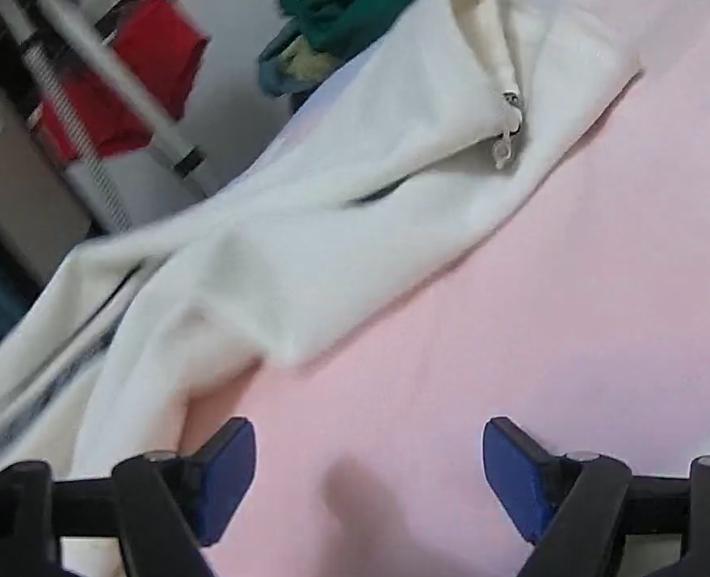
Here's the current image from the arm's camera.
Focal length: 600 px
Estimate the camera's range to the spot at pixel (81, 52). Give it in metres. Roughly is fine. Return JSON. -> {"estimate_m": 0.97}
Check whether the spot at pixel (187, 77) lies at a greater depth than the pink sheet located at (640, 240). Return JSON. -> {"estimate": true}
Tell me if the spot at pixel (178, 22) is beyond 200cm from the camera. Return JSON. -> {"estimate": false}
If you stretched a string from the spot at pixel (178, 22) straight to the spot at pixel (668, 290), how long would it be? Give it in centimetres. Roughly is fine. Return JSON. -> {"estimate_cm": 129}
